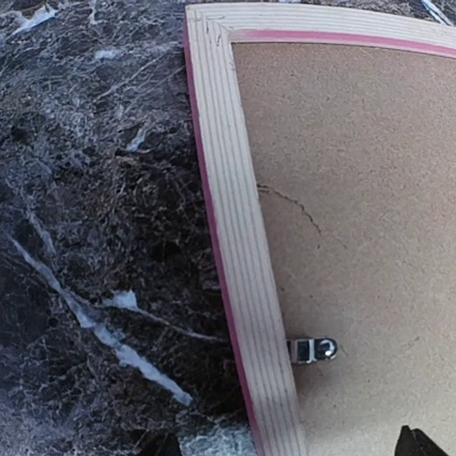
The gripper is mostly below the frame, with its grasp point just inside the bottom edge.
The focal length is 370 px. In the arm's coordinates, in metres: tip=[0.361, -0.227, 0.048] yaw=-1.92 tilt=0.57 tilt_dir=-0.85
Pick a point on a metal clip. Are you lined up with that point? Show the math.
Metal clip: pixel (307, 350)
Where the gripper would land: (272, 429)
Offset right in the image ≈ 0.012 m
Offset up in the image ≈ 0.026 m
Image right, in the arm's axes = (cos(yaw), sin(yaw)) = (cos(-1.92), sin(-1.92)) = (-0.342, -0.940)
Image up, in the arm's axes = (-sin(yaw), cos(yaw)) = (0.940, -0.342)
Move = offset right * image right + offset up * image up = 0.012 * (-0.342, -0.940) + 0.026 * (0.940, -0.342) = (0.020, -0.020) m
Goal = tip + move = (0.361, -0.227) + (0.020, -0.020) = (0.381, -0.247) m
Length of the move = sqrt(0.020^2 + (-0.020)^2) = 0.028 m
Lined up (within 0.02 m)? 0.028 >= 0.02, so no
